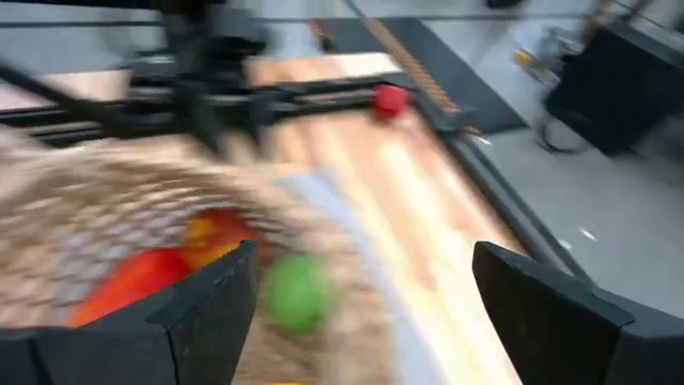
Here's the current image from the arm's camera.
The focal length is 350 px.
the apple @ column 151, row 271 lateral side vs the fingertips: left
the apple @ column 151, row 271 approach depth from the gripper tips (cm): 18.1
